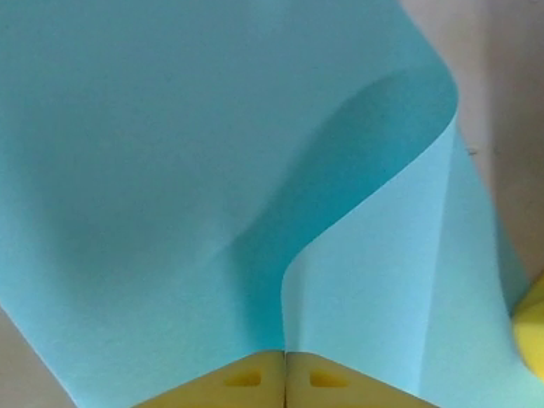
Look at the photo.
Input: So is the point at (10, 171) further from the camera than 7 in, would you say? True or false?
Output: False.
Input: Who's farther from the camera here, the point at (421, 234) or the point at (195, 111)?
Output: The point at (421, 234).
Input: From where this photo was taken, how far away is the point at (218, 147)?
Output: Around 4.1 in.
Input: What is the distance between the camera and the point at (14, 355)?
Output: Around 3.6 in.
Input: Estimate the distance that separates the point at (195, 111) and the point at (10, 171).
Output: Around 1.3 in.
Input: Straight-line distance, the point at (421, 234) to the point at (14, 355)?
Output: Around 3.3 in.
